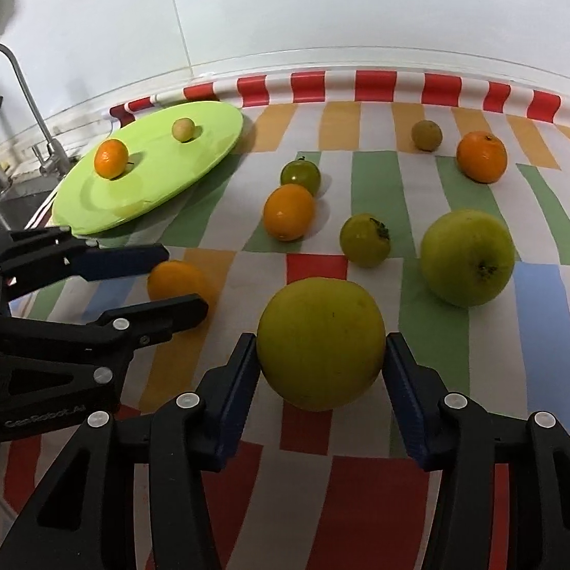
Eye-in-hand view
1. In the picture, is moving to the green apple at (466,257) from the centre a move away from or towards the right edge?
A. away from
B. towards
B
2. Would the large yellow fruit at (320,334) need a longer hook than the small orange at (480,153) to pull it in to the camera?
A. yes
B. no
B
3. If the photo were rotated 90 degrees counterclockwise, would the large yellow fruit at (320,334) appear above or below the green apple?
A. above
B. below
B
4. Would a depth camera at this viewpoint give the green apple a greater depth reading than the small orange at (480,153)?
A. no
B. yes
A
